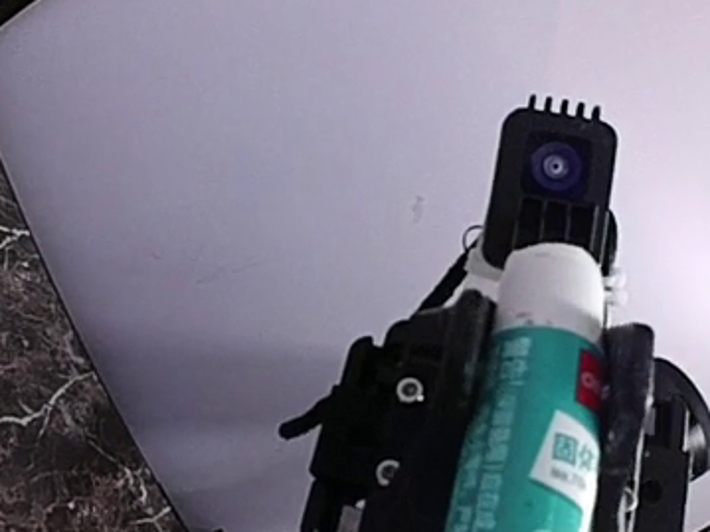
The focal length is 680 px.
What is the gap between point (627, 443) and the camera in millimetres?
100

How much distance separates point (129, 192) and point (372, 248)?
0.983 ft

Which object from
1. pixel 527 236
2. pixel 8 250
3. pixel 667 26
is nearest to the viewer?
pixel 527 236

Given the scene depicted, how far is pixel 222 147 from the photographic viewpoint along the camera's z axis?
30.24 inches

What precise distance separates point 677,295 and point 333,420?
63.4cm

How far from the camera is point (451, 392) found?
0.11 meters

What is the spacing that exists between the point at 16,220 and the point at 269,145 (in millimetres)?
300

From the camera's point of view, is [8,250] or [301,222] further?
[301,222]

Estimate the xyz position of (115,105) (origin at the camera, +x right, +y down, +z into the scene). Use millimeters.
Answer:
(-293, -197, 785)

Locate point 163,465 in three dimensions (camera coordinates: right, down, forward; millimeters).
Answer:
(-235, 239, 779)

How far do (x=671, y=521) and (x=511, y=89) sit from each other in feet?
2.08

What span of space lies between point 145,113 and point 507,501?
77.2 cm

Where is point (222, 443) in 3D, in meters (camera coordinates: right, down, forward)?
(-0.158, 0.207, 0.772)

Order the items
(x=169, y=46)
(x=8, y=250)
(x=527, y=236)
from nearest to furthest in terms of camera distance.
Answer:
(x=527, y=236)
(x=8, y=250)
(x=169, y=46)

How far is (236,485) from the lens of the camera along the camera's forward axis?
2.529 feet

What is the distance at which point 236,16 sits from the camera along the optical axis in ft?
2.51

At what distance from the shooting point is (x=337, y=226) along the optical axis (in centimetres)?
75.3

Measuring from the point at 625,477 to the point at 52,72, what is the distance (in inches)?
34.12

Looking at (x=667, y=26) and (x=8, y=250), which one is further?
(x=667, y=26)

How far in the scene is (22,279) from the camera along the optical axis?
65.4 cm

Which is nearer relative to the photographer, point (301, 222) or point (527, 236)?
point (527, 236)

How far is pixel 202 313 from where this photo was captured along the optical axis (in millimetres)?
772

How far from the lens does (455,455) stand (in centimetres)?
11.3
